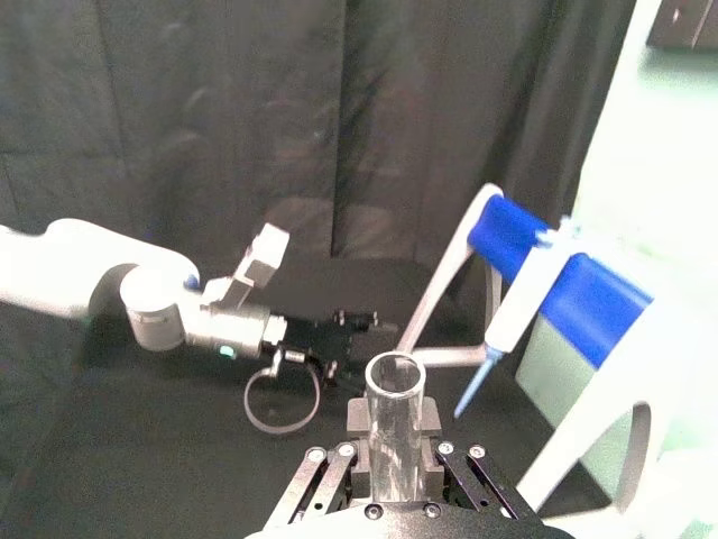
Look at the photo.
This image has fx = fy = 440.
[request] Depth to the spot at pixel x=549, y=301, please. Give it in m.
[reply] 0.415 m
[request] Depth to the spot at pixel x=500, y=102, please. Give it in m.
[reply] 0.813 m
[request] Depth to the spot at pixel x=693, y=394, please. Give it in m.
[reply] 0.694 m
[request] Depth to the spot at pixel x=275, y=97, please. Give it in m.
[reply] 0.761 m
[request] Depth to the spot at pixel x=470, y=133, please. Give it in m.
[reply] 0.839 m
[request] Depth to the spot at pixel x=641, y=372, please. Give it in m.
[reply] 0.322 m
